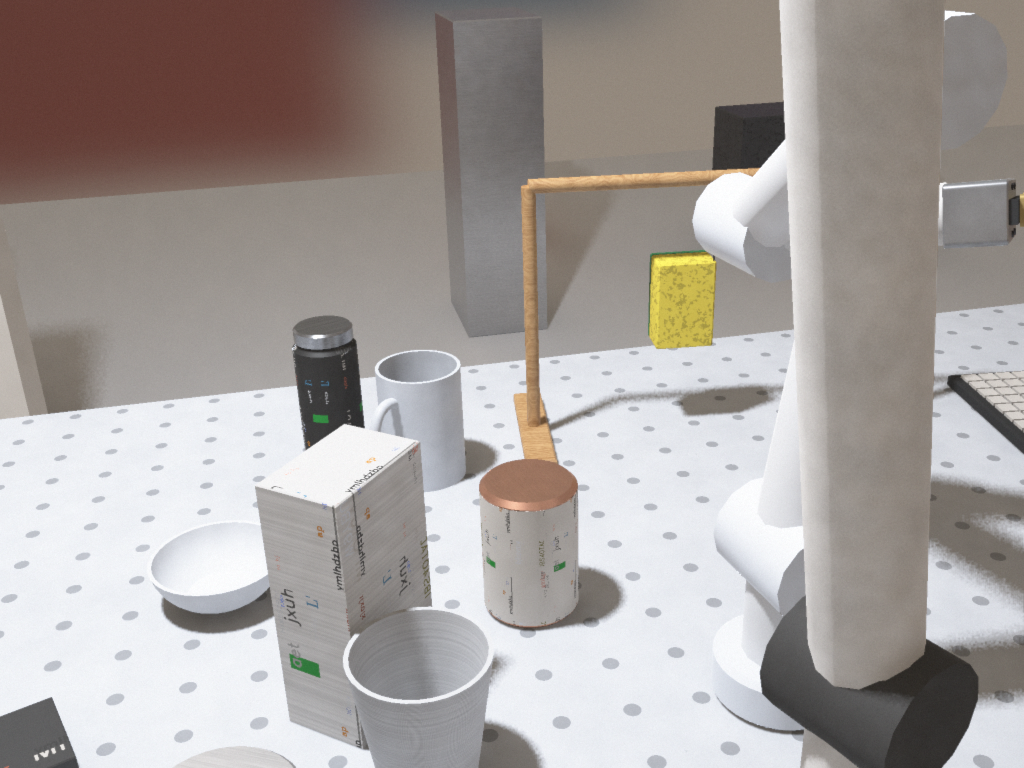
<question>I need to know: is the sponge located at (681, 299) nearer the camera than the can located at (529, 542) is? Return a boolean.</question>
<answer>False</answer>
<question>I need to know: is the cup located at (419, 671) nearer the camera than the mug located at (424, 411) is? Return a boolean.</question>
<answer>True</answer>
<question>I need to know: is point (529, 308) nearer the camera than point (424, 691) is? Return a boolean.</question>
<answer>False</answer>
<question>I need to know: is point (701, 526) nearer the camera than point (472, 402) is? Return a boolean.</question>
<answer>True</answer>
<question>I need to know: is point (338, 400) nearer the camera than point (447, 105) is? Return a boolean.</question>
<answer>True</answer>
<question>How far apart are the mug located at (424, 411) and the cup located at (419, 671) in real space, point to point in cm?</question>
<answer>Around 32 centimetres</answer>
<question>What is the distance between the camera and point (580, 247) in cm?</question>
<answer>Around 399 centimetres</answer>
